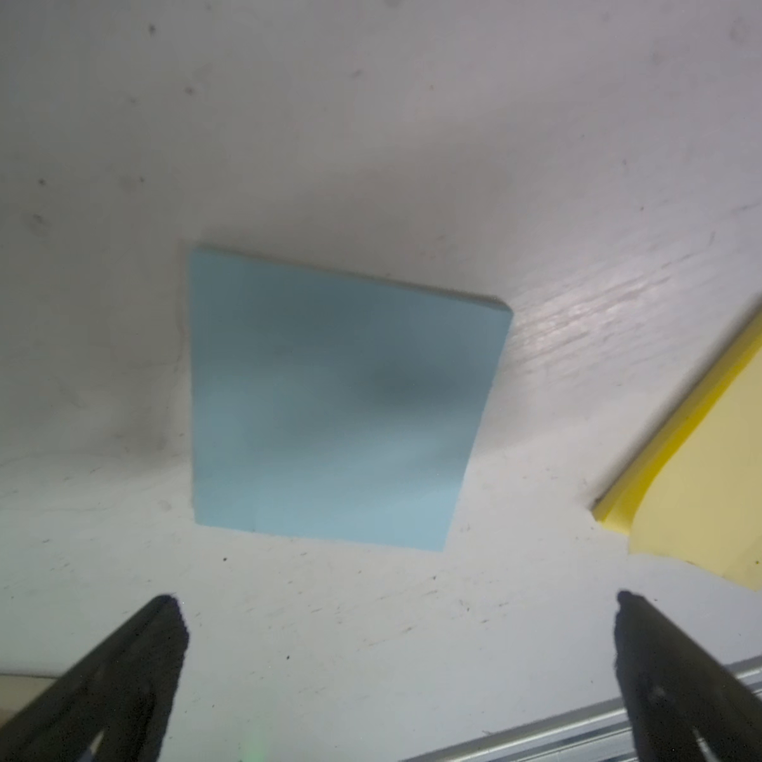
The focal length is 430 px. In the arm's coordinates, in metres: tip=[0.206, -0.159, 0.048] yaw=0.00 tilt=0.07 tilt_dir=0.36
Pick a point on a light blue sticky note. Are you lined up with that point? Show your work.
Light blue sticky note: at (345, 369)
Spot straight below the gripper: (400, 489)
Offset right in the picture ≈ -0.015 m
Offset up in the picture ≈ 0.039 m
Picture right, in the arm's axes = (cos(yaw), sin(yaw)) = (cos(0.00), sin(0.00)) = (1.000, 0.000)
Picture up, in the arm's axes = (-sin(yaw), cos(yaw)) = (0.000, 1.000)
Move = offset right × picture right + offset up × picture up = -0.015 × (1.000, 0.000) + 0.039 × (0.000, 1.000) = (-0.015, 0.039) m
New position = tip + move = (0.206, -0.159) + (-0.015, 0.039) = (0.191, -0.120) m
Distance to move = √((-0.015)² + 0.039²) = 0.042 m
Lined up (within 0.02 m)? 0.042 ≥ 0.02, so no
